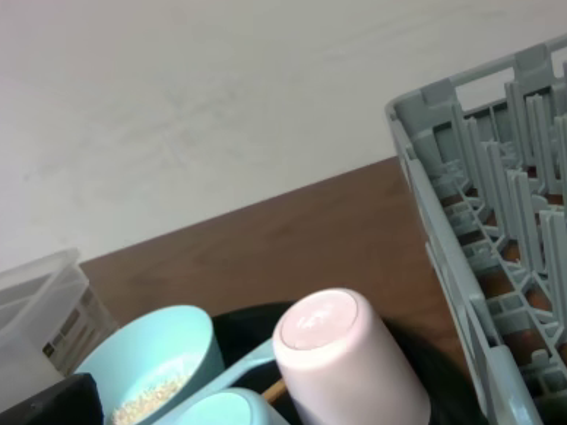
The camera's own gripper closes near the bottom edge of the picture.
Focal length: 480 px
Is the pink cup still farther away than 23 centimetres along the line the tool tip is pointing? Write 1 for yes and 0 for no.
0

